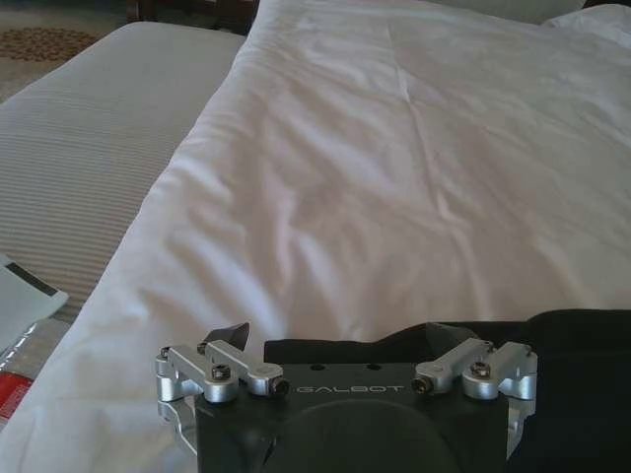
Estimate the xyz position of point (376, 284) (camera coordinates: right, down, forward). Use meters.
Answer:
(0.046, 0.033, 0.305)

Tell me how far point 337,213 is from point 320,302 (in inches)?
4.47

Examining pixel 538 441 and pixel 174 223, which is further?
pixel 174 223

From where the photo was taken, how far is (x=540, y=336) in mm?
274

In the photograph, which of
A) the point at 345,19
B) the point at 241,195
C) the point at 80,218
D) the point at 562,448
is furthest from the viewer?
the point at 345,19

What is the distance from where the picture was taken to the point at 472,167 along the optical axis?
0.470 metres

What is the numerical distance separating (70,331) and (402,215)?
30.0cm

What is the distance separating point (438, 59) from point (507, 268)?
0.608 metres

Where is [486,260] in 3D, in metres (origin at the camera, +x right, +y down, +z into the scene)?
(0.144, 0.016, 0.332)

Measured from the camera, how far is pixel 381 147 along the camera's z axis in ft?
1.573

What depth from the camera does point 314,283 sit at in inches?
12.01

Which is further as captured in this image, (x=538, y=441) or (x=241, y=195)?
(x=241, y=195)

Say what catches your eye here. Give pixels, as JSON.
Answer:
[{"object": "black clothes", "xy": [587, 378]}]

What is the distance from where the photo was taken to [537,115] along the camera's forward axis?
642mm

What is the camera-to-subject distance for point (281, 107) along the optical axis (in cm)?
54.3

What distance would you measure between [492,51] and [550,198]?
60.2cm

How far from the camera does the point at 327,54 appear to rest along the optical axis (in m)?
0.749

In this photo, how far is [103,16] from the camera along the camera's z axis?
262.1cm
